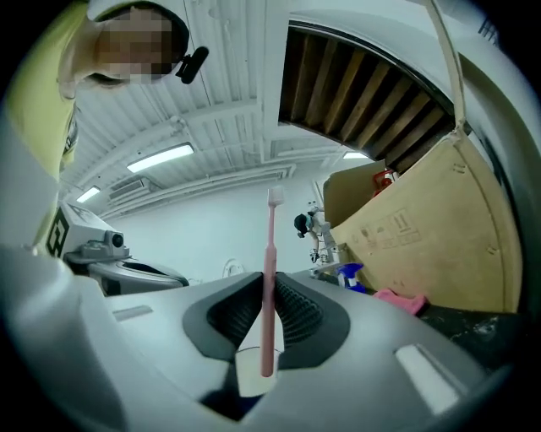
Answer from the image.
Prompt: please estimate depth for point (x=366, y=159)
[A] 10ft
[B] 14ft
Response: A

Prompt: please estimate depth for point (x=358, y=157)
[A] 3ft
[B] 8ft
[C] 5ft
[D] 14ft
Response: B

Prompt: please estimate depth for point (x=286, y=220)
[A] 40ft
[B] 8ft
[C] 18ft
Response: B

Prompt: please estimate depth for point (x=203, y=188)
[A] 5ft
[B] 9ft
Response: B

